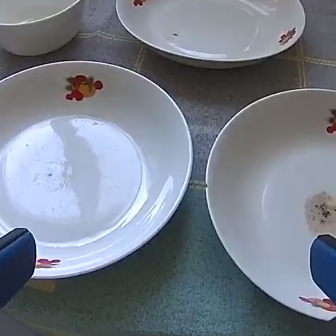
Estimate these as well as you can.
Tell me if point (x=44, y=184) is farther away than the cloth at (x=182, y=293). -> Yes.
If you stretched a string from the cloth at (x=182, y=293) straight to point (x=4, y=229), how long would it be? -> I get 122 mm.
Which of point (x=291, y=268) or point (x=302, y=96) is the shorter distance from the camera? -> Point (x=291, y=268), it seems.
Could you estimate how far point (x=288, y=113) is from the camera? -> Somewhere near 305 mm.
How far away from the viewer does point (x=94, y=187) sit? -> It's about 287 mm away.
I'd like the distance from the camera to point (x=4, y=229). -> Its depth is about 265 mm.
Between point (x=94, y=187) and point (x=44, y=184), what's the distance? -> My estimate is 36 mm.
